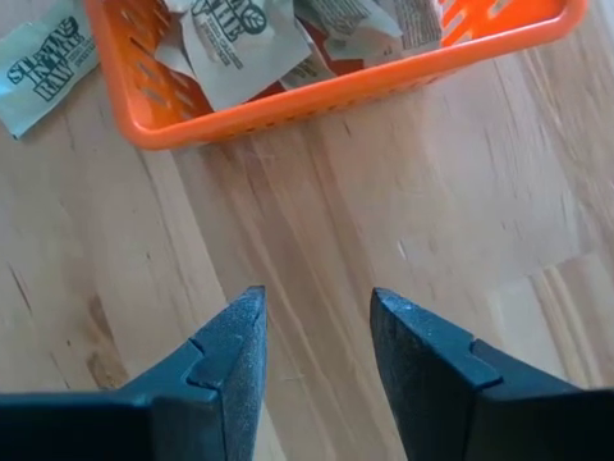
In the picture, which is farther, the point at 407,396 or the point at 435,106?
the point at 435,106

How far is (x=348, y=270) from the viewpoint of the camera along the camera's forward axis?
0.15 metres

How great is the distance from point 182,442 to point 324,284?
111mm

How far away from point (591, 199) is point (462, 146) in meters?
0.05

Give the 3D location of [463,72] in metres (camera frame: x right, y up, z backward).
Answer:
(0.058, 0.059, -0.157)

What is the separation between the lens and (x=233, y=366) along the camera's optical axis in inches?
2.59

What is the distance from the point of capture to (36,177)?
0.15 metres

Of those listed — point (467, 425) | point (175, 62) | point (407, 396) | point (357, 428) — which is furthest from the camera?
point (357, 428)

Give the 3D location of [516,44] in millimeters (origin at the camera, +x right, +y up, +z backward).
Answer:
(48, 43, -99)

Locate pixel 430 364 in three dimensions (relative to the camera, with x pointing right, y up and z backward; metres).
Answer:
(0.021, -0.023, -0.073)

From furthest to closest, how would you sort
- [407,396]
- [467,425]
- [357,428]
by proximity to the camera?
[357,428], [407,396], [467,425]

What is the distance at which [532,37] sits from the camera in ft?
0.32

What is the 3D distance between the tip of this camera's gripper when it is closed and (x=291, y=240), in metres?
0.05

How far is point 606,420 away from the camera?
0.130 ft

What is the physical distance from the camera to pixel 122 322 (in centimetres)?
15.0

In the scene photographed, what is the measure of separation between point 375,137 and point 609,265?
0.10 m

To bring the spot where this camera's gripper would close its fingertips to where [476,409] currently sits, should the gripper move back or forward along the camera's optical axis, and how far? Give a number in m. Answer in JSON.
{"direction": "back", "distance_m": 0.049}

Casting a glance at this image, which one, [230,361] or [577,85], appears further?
[577,85]

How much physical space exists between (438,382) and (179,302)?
4.16 inches

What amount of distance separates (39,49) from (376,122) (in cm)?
13.0

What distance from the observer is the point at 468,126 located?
0.16 metres

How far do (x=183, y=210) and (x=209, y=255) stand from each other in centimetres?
1.9

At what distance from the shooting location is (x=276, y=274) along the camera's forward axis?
152 millimetres

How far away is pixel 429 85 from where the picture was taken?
0.515ft

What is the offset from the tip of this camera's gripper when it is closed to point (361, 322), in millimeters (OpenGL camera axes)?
(15, -14, -43)

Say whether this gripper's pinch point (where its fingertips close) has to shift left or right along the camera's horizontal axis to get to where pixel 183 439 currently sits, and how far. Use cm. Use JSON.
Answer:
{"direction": "left", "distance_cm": 1.7}
